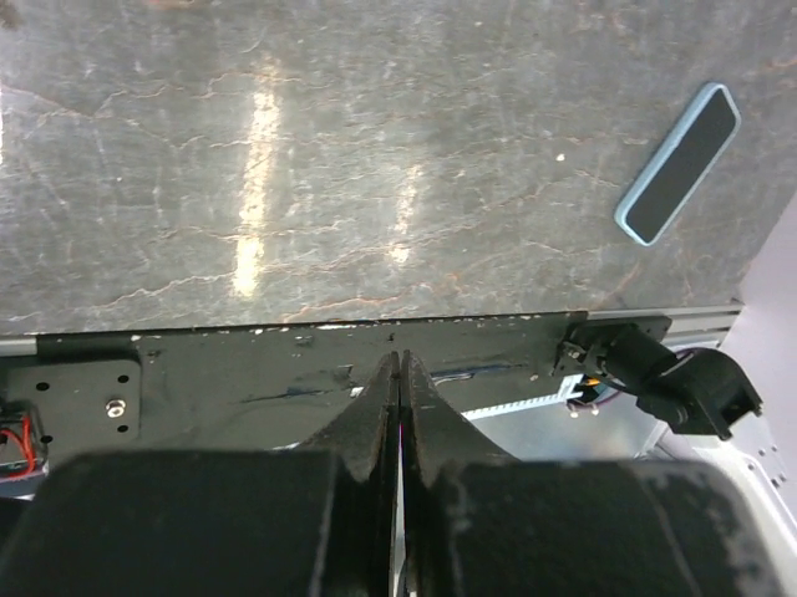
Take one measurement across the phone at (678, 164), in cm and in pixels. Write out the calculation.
Real size ≈ 15.6 cm
Edges: (629, 234), (730, 94)
Size in pixels = √((730 − 629)² + (234 − 94)²) = 173 px
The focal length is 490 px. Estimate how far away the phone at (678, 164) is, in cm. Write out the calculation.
Depth = focal length × real size / size in pixels = 490 × 15.6 / 173 = 44.2 cm
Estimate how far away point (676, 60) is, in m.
0.408
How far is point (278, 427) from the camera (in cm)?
38.9
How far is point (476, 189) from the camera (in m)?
0.372
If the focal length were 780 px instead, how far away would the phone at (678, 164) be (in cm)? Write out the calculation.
Depth = focal length × real size / size in pixels = 780 × 15.6 / 173 = 70.3 cm
